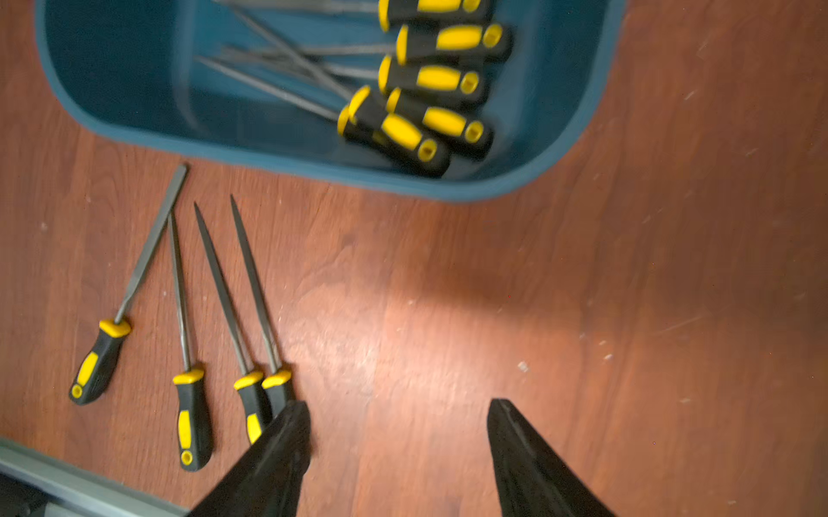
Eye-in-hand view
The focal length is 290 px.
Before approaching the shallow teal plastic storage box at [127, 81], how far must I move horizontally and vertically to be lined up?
left: 15.9 centimetres, then up: 9.7 centimetres
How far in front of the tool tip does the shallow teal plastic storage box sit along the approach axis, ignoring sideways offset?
12.6 centimetres
